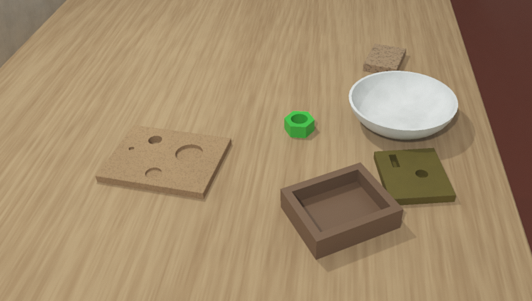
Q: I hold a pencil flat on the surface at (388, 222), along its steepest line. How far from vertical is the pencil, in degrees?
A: 0
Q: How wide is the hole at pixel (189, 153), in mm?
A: 32
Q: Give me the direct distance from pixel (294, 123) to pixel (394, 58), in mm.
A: 214
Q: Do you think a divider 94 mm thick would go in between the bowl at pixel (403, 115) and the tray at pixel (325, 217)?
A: no
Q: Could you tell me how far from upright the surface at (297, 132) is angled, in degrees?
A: 0
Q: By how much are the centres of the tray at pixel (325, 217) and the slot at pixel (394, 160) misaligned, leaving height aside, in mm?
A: 100
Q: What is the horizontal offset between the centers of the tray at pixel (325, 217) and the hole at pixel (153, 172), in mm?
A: 209
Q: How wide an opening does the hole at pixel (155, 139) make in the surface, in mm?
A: 17
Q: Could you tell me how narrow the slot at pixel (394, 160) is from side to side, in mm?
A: 8
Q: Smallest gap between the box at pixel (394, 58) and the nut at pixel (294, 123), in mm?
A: 147
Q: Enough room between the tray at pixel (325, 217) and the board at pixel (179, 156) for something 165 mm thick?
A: no
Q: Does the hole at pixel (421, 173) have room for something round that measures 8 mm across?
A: yes
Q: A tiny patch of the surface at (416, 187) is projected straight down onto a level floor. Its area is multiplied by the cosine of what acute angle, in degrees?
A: 0
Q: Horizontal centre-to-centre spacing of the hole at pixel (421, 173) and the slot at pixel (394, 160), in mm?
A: 34
